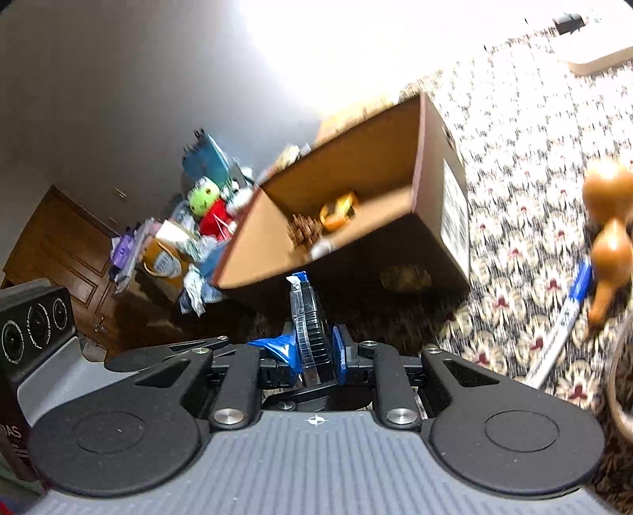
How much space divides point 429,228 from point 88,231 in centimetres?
266.7

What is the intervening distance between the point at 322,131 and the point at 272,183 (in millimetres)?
340

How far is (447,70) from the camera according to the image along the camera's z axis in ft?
1.573

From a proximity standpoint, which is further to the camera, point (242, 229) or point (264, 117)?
point (264, 117)

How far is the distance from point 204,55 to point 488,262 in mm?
863

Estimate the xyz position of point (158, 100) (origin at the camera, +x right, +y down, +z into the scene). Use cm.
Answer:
(-56.1, -56.1, 83.2)

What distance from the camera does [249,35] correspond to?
578 mm

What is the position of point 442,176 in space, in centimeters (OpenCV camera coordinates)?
(10.6, -6.8, 22.4)

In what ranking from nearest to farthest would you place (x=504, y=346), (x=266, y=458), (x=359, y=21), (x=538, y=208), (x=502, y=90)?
(x=266, y=458)
(x=504, y=346)
(x=538, y=208)
(x=502, y=90)
(x=359, y=21)

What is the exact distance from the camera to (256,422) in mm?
55

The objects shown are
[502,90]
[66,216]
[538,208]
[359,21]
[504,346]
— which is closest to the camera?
[504,346]

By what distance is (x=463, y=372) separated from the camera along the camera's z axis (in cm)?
7.5

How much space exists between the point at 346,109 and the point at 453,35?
34.0cm

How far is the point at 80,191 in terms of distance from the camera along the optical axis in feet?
5.421

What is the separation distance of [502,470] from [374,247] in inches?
7.08

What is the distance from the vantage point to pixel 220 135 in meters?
0.903

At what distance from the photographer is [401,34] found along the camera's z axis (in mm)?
485

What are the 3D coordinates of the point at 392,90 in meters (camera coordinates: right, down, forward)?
(0.173, -0.377, 0.575)

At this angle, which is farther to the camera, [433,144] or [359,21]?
[359,21]

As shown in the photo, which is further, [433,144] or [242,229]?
[242,229]

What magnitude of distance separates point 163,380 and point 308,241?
379 millimetres

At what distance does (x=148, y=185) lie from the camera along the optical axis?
1.305 m

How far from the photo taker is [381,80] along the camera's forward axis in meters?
0.604
